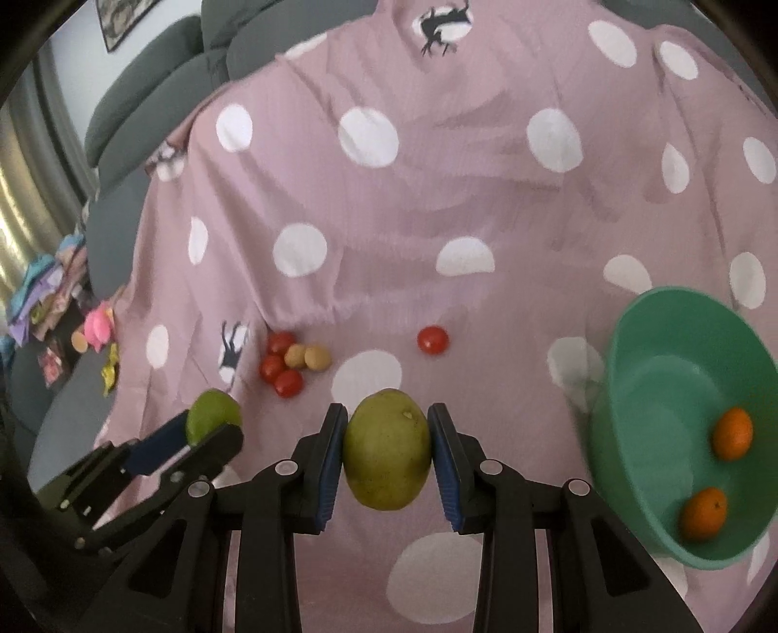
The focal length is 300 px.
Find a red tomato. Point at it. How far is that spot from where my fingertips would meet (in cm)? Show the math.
Where the fingertips would meet: at (390, 416), depth ≈ 12.9 cm
Red tomato: at (433, 339), depth ≈ 26.5 cm
Ahead = object depth − fingertip depth = 26.5 − 12.9 = 13.6 cm
Right of the fingertips ≈ 4.0 cm
Down from the fingertips ≈ -3.1 cm
Total distance = √(ahead² + right² + down²) = √(13.6² + 4.0² + (-3.1)²) = 14.5 cm
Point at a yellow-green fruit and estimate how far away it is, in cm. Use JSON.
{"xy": [387, 449], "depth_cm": 9.3}
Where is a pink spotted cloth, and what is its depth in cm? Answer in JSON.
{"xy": [501, 190], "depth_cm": 28.0}
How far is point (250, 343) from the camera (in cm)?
30.6
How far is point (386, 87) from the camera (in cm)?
23.3
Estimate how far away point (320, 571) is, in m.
0.16
